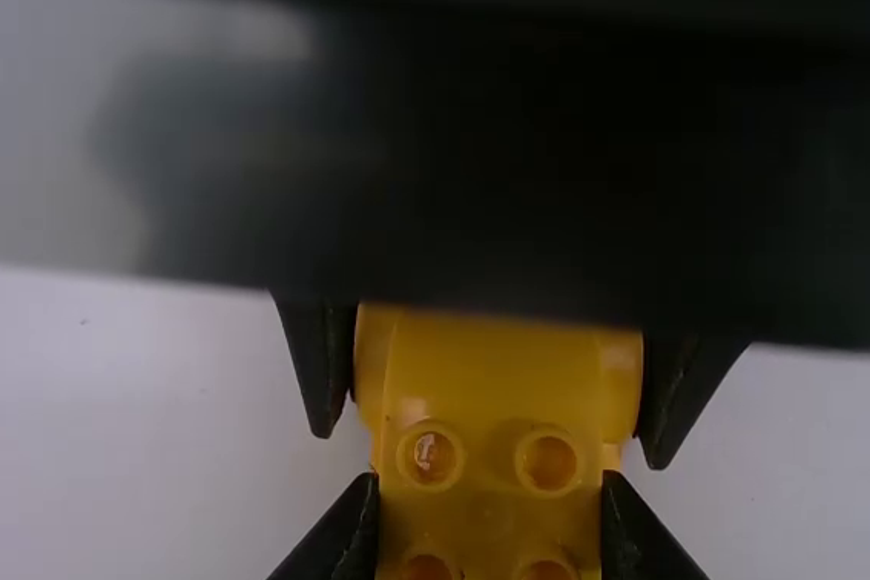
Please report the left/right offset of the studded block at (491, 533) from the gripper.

right by 0.2 cm

